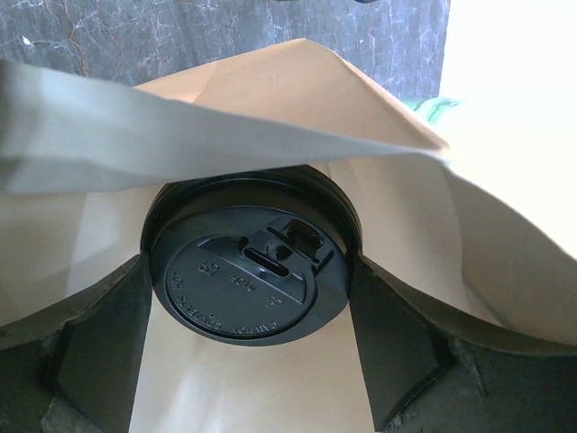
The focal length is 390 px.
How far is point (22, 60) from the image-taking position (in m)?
0.221

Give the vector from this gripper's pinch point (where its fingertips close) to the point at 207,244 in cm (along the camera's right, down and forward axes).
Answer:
(-1.4, -0.7, -1.5)

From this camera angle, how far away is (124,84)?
268 mm

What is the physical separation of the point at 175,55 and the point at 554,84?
1.620 ft

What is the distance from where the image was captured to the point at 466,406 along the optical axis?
68mm

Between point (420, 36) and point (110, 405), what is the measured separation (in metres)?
0.561

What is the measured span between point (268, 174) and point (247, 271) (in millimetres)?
36

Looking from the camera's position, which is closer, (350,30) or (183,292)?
(183,292)

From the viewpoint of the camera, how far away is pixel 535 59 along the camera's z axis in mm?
535

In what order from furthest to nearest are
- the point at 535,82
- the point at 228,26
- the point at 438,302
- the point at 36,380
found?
the point at 535,82 → the point at 228,26 → the point at 438,302 → the point at 36,380

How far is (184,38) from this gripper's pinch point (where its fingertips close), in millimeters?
219

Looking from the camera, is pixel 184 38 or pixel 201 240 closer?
pixel 201 240

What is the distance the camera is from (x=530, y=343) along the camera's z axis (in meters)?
0.071

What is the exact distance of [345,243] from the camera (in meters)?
0.139

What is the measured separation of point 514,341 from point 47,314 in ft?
0.314

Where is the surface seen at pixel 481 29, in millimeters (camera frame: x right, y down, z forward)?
(268, -261, 565)

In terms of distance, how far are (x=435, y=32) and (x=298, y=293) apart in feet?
1.748

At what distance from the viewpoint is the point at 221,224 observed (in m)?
0.129

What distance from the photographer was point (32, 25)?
8.66 inches

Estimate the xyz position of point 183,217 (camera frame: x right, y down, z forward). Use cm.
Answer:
(-3.5, 0.0, 12.8)

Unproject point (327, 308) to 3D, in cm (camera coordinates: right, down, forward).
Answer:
(1.4, 3.4, 14.6)

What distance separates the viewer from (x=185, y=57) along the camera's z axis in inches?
11.65

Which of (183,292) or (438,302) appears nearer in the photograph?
(438,302)

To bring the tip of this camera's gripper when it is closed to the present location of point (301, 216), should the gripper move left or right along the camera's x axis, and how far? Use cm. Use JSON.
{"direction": "right", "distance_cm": 1.8}

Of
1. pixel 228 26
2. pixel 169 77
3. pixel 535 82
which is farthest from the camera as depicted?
pixel 535 82

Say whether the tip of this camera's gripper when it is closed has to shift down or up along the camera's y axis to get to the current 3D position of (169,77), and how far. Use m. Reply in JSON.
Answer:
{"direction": "up", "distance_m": 0.119}

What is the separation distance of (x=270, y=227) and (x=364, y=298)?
38 millimetres
